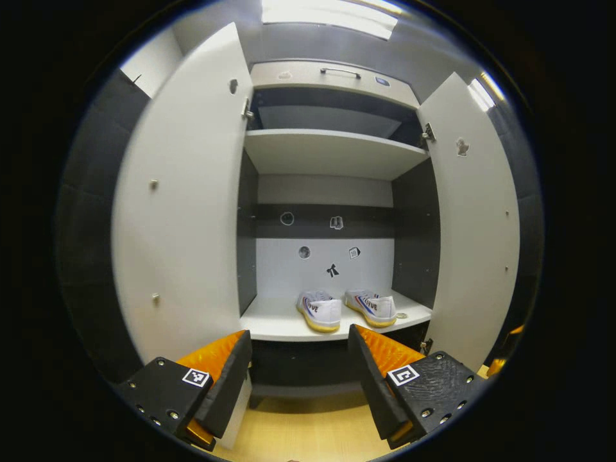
Say the depth of the point at column 196, row 215. Measure in centimetres. No need to be exact. Answer in JSON.

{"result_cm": 23}

Tell me how far into the scene the point at column 178, row 130 sits, measured from the camera. Measure in centimetres. No need to be exact. Answer in JSON.

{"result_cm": 17}

Relative to the camera, is the point at column 217, row 201 farther off than the point at column 275, row 207? Answer in JSON.

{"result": false}

does the point at column 301, row 221 exceed 29 cm in distance from the camera
Answer in JSON.

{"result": true}

In this image, is the point at column 210, row 262 over 50 cm away from the camera? Answer in JSON.

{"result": false}

How far off is the point at column 370, row 187 from whoever took this picture (centimetres)? No need to be exact. Answer in JSON.

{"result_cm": 69}

Between the point at column 210, row 262 and the point at column 301, row 221, what's the distance (centimetres)? No need to be exact. Answer in JSON.

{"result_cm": 38}

